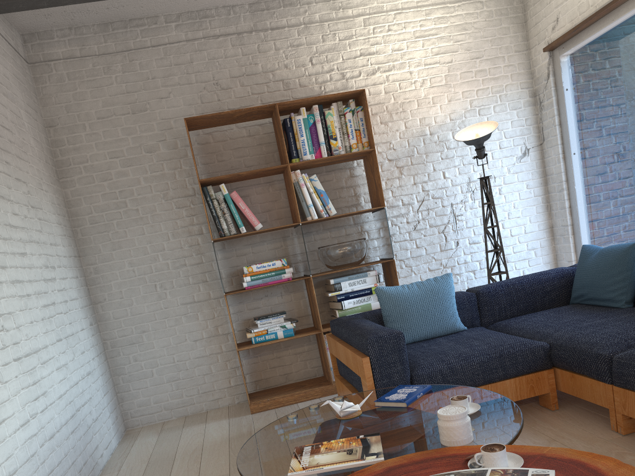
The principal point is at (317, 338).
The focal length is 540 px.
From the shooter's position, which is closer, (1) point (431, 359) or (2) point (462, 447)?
(2) point (462, 447)

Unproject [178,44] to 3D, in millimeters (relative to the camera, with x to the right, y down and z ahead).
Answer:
(-1042, -2215, 4066)

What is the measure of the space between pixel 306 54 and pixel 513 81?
1749mm

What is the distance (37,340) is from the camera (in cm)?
290

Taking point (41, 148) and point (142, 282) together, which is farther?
point (142, 282)

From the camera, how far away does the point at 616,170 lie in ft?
13.1

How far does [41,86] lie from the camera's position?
3952 millimetres

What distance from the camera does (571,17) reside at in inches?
156

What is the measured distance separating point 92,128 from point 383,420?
10.9 feet

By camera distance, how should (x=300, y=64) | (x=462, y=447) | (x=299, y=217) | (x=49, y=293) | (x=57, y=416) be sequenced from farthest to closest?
(x=300, y=64), (x=299, y=217), (x=49, y=293), (x=57, y=416), (x=462, y=447)

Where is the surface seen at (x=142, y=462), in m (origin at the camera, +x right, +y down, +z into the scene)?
(-1.13, 0.80, 3.51)

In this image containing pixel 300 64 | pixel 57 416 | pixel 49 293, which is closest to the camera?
pixel 57 416

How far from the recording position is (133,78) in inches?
159

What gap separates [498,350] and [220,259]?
7.72 feet

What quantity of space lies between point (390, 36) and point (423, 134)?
31.4 inches

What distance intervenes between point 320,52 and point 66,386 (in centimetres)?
313

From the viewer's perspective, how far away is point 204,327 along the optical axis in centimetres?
437

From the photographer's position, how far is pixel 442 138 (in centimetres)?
449

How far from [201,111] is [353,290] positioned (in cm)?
180

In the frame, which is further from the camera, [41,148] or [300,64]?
[300,64]

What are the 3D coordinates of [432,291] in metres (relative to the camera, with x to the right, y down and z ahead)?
(0.73, -0.30, 3.45)

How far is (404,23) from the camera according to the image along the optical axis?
170 inches

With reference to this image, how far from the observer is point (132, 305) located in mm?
4258
